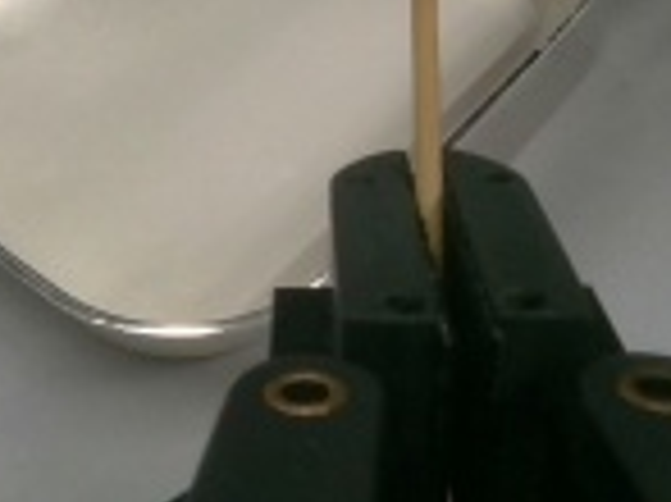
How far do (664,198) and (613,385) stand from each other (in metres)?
0.143

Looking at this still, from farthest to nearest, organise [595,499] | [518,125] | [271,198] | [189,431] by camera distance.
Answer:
[518,125] → [271,198] → [189,431] → [595,499]

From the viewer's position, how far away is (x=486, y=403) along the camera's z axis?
0.077 m

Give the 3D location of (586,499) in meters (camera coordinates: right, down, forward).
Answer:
(0.017, 0.016, 0.068)

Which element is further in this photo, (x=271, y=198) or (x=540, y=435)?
(x=271, y=198)

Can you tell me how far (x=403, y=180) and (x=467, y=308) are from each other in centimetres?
2.0

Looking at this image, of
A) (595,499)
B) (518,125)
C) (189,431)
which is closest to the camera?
(595,499)

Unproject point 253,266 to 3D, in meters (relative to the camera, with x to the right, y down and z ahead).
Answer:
(-0.015, 0.003, 0.178)

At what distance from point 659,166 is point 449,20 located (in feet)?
0.189

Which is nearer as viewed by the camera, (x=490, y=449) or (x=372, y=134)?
(x=490, y=449)

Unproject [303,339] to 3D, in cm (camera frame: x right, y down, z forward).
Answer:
(-0.3, 0.7, 8.2)

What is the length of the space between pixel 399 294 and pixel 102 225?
0.110 metres

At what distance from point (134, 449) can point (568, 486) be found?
98mm

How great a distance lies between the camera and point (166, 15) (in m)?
0.216

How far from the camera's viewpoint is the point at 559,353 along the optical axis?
75 mm

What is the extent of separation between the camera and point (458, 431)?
0.083 metres

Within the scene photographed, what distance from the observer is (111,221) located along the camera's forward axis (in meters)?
0.180

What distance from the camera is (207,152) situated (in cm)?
19.3

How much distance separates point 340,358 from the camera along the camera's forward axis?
78mm

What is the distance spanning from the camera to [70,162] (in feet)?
0.614

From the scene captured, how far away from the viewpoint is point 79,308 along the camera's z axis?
0.487 feet

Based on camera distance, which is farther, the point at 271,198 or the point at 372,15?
the point at 372,15

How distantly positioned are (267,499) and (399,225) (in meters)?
0.036
